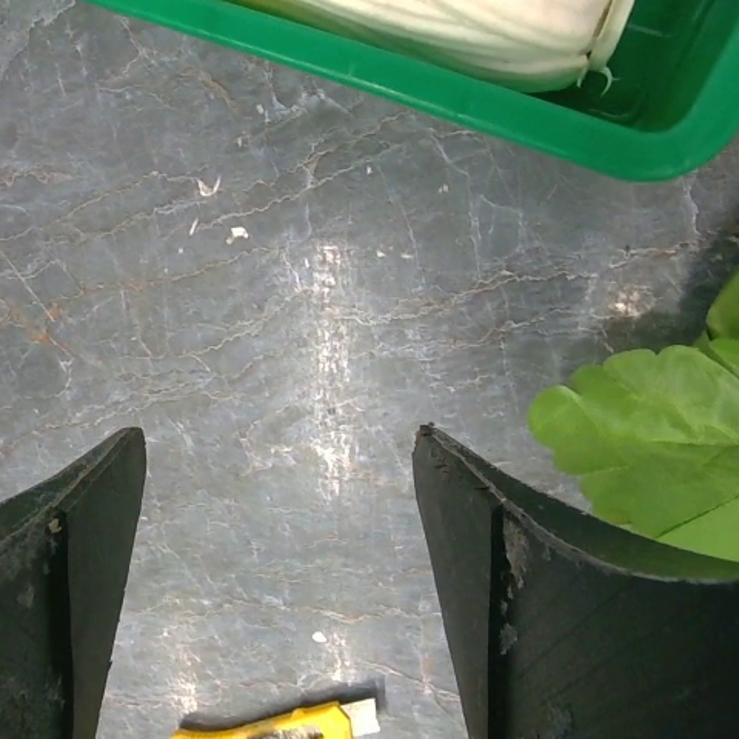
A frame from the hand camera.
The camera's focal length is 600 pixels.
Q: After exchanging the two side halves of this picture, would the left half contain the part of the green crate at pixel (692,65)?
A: Yes
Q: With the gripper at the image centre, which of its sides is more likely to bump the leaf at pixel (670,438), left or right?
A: Right
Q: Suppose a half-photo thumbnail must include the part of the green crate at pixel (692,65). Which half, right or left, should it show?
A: Right
